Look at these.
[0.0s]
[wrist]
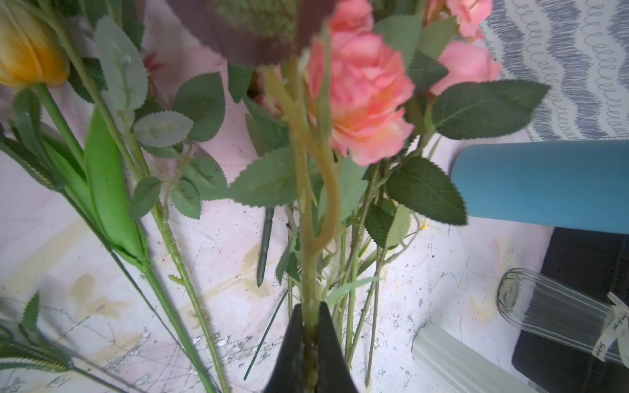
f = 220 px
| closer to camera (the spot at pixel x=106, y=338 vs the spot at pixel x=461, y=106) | The spot at pixel x=461, y=106. |
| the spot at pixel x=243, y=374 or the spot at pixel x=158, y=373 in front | The spot at pixel x=158, y=373. |
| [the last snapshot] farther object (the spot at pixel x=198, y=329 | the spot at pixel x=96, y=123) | The spot at pixel x=198, y=329. |
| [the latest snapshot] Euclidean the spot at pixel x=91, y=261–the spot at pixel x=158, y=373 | 98 mm. |
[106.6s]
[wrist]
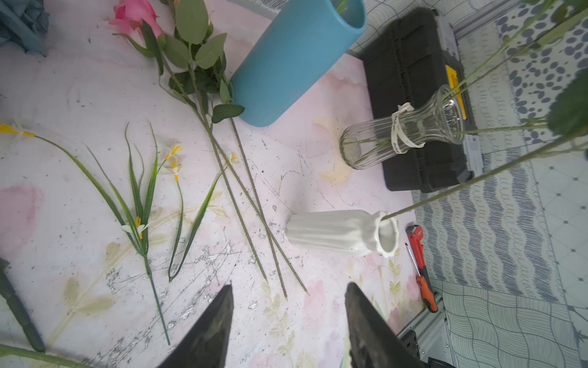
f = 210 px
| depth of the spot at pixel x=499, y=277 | 560 mm. |
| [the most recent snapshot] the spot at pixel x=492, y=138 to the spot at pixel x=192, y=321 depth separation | 280 mm. |
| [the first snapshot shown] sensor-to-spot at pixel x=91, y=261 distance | 149 mm. |
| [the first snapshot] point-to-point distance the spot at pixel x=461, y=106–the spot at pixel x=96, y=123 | 212 mm. |
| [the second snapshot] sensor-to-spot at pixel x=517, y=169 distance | 516 mm. |
